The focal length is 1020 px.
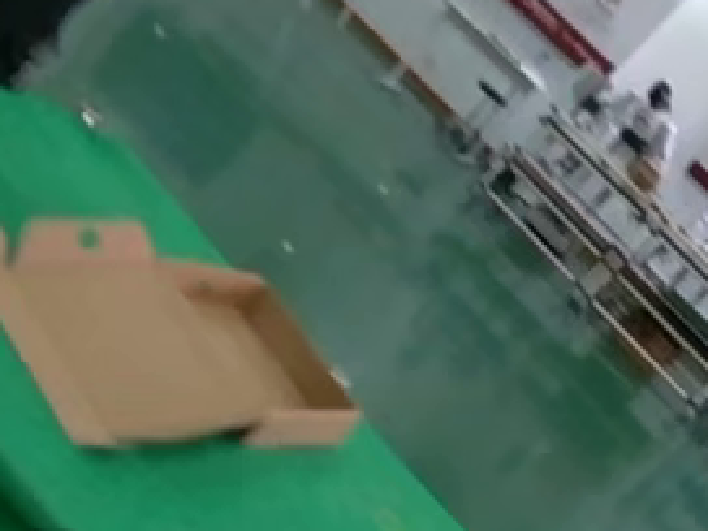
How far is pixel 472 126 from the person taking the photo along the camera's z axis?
25.121ft

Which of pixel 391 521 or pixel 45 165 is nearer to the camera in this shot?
pixel 391 521

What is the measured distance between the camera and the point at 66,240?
112.1cm

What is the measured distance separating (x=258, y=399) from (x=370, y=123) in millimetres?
6046

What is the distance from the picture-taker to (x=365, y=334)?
405.5 centimetres

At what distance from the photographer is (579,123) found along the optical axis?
7455 mm

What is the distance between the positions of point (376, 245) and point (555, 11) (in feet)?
12.298

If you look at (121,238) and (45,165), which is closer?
(121,238)

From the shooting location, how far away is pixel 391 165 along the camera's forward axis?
6601 mm

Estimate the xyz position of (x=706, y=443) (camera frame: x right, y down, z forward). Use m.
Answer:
(2.330, 1.181, 6.465)

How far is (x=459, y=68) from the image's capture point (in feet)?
26.798

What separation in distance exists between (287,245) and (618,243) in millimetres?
3122

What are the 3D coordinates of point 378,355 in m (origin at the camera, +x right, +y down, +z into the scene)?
(0.102, 0.347, 3.960)

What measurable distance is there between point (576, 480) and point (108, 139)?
327.7 cm

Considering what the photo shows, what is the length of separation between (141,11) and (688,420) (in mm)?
4188

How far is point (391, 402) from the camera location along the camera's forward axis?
3.690 meters

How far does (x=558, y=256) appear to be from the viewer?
7.100 m

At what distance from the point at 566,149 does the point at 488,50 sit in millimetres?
1182

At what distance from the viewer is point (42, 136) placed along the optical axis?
1373mm

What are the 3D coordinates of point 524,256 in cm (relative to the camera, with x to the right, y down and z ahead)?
(120.8, -6.4, 715.9)
